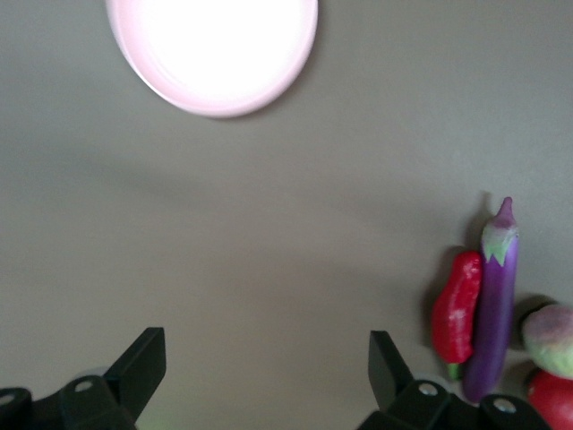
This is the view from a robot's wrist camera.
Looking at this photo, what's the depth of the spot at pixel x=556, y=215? About 0.392 m
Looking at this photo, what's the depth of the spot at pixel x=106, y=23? About 0.359 m
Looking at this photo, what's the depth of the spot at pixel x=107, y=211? About 0.411 m
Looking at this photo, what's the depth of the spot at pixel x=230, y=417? About 0.476 m
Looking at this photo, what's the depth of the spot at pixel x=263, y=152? About 0.385 m
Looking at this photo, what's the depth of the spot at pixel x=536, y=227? About 0.396 m
